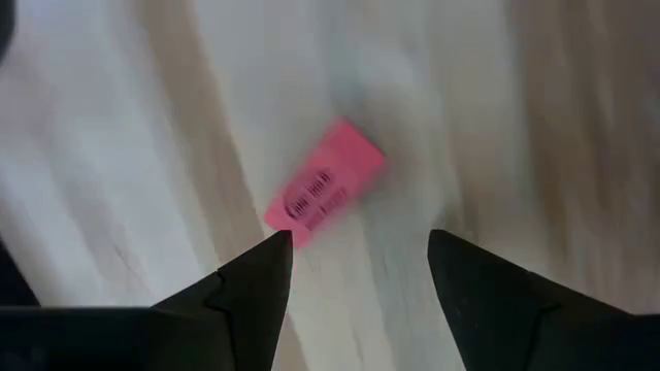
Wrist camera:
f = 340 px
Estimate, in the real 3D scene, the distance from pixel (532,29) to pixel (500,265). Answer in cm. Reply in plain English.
Measured in 3D, the distance from pixel (532,29) to pixel (500,265) is 5.8 centimeters.
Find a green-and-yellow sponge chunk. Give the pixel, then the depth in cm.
I can't find the green-and-yellow sponge chunk in this picture.
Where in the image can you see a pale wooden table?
(125,134)
